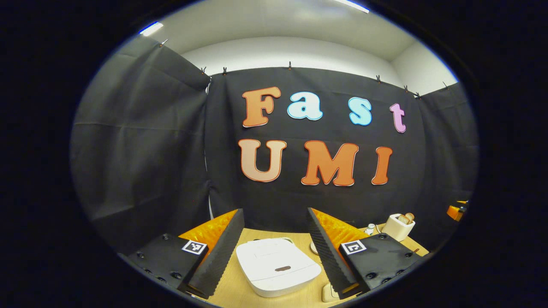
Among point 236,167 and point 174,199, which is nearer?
point 174,199

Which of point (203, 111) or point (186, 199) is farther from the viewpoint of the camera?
point (203, 111)

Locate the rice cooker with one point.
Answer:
[277,266]

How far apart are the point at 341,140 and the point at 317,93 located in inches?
16.02

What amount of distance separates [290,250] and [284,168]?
55.6 cm

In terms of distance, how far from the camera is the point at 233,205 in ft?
3.010

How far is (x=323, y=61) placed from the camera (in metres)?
0.868

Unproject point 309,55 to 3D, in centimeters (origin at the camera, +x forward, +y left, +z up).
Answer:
(87.9, -30.6, 101.1)

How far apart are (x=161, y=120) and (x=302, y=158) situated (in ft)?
2.869

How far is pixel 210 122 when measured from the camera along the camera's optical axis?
921 millimetres

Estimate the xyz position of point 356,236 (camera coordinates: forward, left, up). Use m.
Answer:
(0.077, -0.065, -0.074)

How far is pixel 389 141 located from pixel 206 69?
1.693m

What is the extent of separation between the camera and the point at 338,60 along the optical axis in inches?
33.73

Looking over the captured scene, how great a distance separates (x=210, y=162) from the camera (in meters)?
0.918

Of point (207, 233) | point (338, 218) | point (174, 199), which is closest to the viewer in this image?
point (207, 233)

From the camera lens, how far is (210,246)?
69 mm

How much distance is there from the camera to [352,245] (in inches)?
2.37

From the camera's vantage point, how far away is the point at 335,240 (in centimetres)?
7.9
